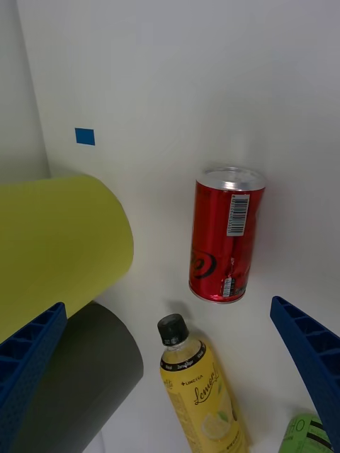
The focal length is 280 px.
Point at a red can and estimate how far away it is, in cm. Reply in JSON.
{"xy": [226, 208], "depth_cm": 19.6}
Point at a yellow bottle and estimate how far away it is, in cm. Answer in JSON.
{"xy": [198, 392], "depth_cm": 28.6}
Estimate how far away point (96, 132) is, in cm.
33.0
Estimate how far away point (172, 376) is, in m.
0.289
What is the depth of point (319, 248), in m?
0.214
